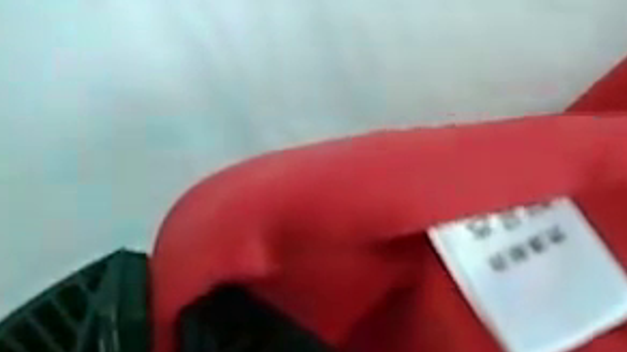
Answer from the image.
Let me know the depth of the white label near 535,280. Give it in inches. No need to be exact.
=> ~5 inches.
0.3 inches wide hole, the white label near 535,280 pass or not
Return a boolean.
=> False
